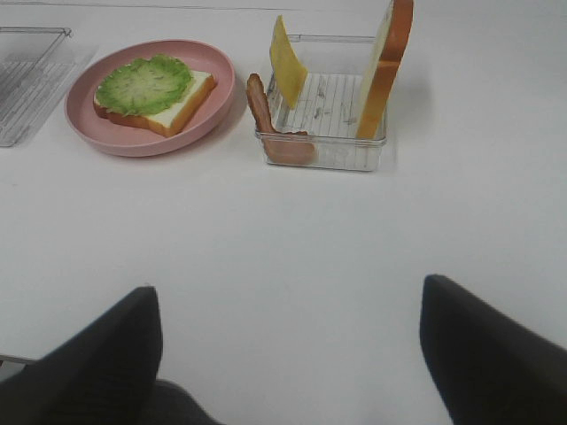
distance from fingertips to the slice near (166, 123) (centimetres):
42.0
